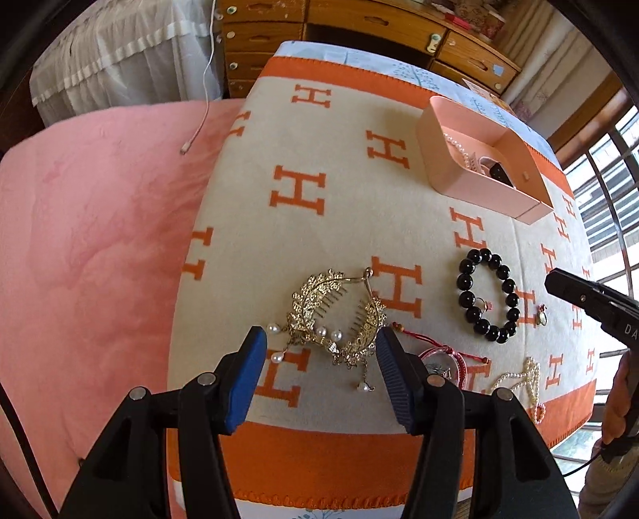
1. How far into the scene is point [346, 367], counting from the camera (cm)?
17
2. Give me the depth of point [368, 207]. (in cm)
21
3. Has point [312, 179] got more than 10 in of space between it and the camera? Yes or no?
no
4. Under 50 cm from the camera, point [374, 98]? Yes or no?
yes
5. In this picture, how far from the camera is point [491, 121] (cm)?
22
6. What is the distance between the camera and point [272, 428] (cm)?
15
